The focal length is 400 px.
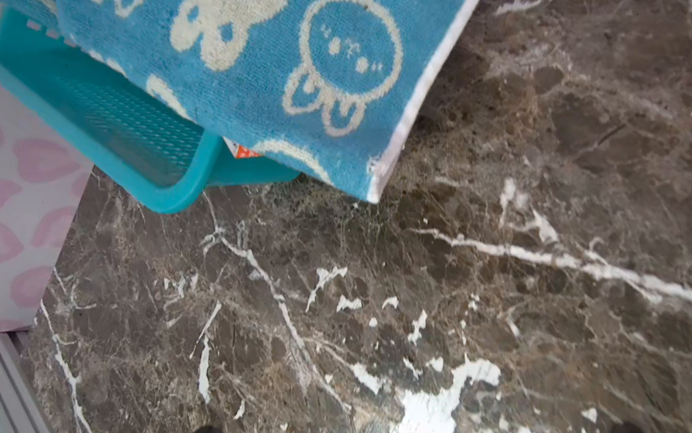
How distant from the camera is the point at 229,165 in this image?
10.16 inches

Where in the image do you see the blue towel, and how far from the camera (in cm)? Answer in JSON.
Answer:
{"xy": [248, 5], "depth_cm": 22.1}

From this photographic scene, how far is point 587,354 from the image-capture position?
0.189 m

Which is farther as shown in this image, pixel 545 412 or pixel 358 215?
pixel 358 215

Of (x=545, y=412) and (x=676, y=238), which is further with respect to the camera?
(x=545, y=412)

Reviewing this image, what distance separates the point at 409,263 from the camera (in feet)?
0.849

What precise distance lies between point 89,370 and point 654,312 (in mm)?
513

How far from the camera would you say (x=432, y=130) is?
0.262 metres

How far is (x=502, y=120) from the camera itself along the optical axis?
0.234 metres

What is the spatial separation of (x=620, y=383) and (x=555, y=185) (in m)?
0.102

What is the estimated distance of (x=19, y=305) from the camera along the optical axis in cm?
60.2

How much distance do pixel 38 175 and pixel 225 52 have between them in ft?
1.470

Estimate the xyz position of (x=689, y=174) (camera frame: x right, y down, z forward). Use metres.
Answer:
(0.172, -0.020, 0.172)

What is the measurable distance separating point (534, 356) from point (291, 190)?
0.213m

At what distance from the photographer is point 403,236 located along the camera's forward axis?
264 millimetres

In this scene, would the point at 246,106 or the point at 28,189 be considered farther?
the point at 28,189

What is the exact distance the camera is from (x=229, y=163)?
257mm

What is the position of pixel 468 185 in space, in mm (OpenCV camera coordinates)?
(78, -18, 241)
